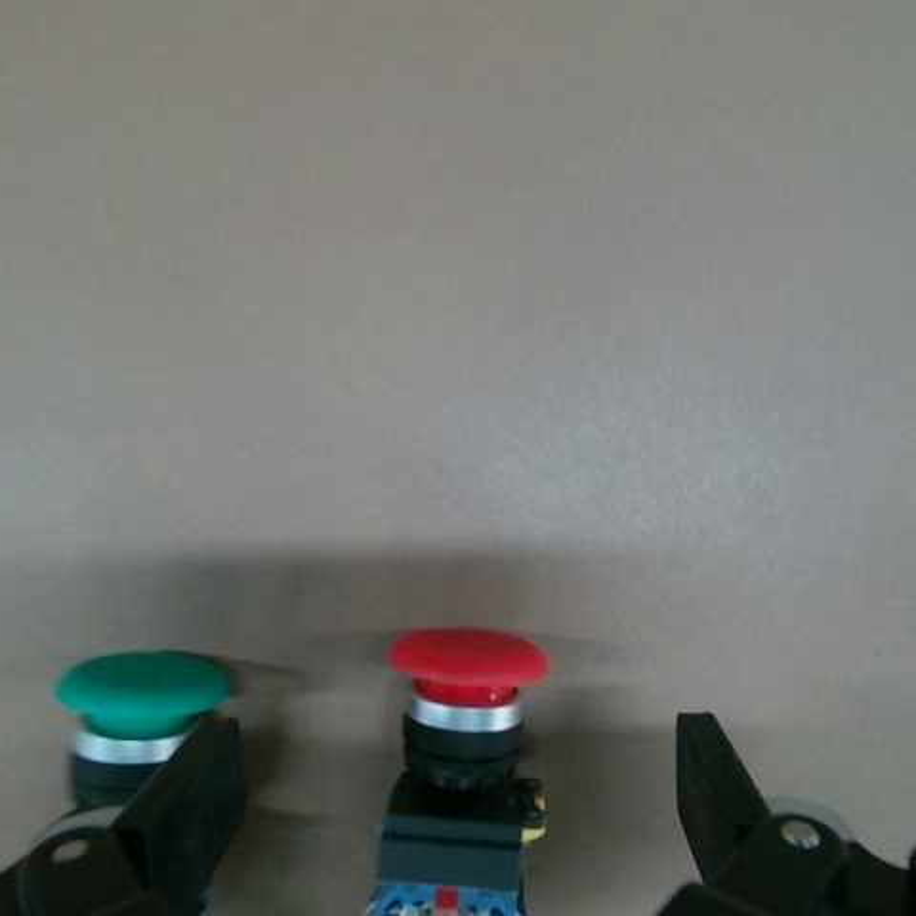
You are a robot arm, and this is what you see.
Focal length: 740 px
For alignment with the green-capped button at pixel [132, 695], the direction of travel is left.
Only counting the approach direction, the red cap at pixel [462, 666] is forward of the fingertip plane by 1.4 centimetres.
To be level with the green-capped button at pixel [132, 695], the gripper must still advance 1.2 centimetres.
